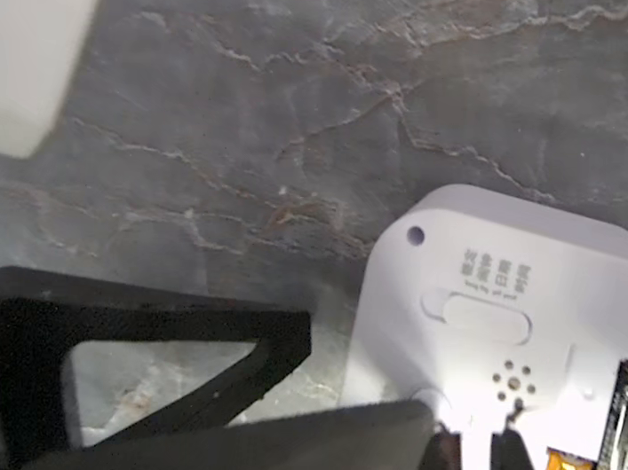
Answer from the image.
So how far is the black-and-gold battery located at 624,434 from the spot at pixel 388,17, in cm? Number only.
12.7
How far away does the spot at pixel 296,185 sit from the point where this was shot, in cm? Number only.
20.2
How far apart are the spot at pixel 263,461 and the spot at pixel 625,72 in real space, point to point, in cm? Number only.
13.2
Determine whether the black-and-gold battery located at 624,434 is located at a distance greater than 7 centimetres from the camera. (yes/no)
yes
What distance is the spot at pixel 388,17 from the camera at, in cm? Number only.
18.1
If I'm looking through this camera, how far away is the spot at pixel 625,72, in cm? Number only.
15.6
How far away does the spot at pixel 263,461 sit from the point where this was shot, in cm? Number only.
11.4
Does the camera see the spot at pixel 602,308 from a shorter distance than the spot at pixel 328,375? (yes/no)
yes
